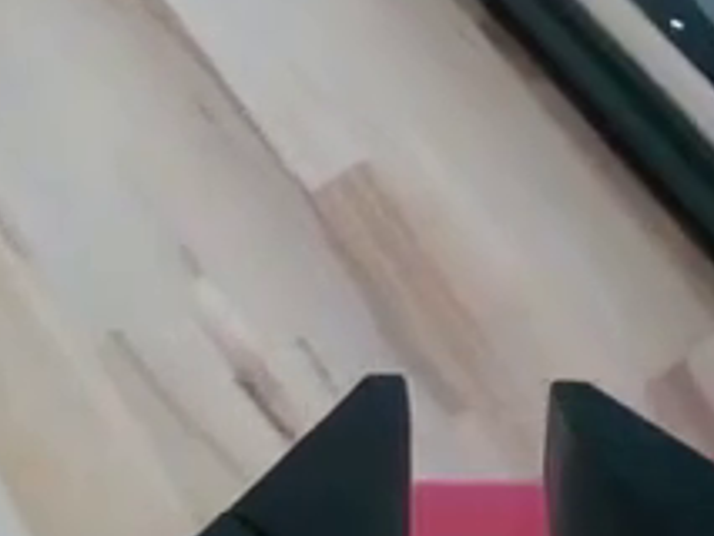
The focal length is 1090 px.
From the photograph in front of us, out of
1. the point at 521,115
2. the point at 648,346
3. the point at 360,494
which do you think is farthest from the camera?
the point at 521,115

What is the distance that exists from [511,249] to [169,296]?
11.5 cm

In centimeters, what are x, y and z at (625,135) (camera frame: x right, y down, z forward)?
(9.2, -4.5, 36.9)

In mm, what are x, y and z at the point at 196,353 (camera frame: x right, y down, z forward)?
(-52, 27, 353)

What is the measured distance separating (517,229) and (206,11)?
14.3 centimetres

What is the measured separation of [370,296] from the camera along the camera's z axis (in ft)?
1.18

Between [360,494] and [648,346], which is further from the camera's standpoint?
[648,346]

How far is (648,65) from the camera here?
36.9cm

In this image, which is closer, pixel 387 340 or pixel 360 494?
pixel 360 494

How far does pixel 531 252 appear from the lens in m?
0.36

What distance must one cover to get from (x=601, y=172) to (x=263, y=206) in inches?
4.61

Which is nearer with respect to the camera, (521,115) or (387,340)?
(387,340)

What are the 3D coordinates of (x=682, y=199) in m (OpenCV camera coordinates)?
(0.108, -0.023, 0.359)

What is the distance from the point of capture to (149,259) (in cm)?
36.5

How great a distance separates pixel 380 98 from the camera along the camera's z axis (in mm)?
387

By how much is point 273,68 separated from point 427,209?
79mm

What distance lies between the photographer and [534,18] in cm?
38.3

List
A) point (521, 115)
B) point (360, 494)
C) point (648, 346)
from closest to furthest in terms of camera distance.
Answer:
point (360, 494)
point (648, 346)
point (521, 115)

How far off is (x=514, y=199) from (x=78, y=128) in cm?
15.5

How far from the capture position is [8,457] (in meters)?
0.34

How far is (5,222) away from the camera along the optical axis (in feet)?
1.22

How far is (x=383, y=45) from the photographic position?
0.40 m

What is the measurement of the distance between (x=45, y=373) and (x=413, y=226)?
13.0 cm
